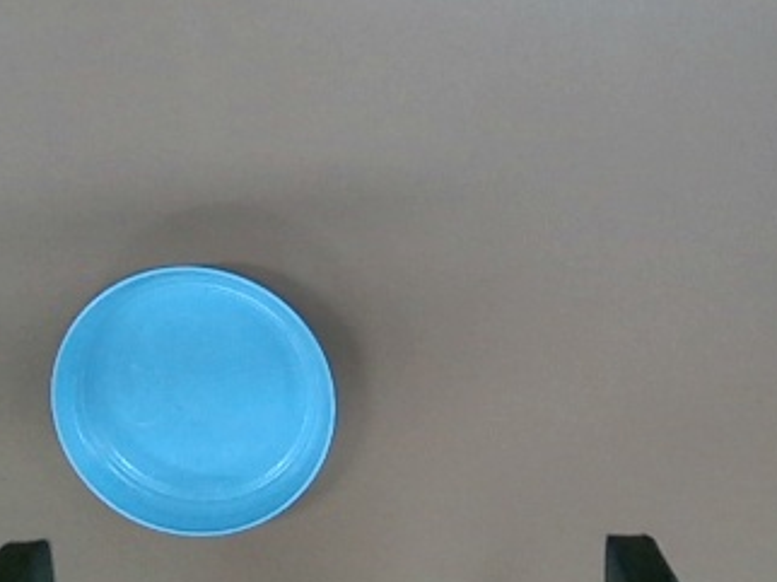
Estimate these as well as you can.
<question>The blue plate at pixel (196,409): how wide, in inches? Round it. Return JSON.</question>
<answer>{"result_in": 8}</answer>
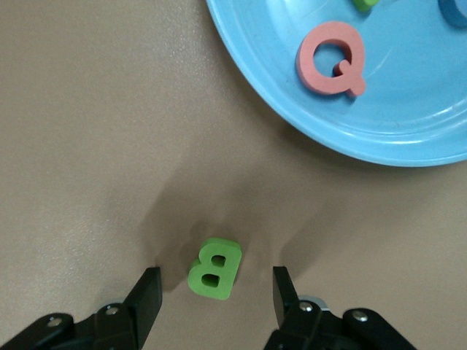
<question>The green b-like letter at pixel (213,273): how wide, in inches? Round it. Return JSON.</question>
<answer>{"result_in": 1}</answer>
